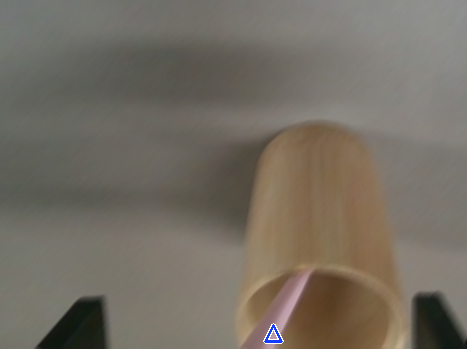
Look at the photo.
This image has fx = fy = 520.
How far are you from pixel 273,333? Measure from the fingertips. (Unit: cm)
It measures 5.8cm.
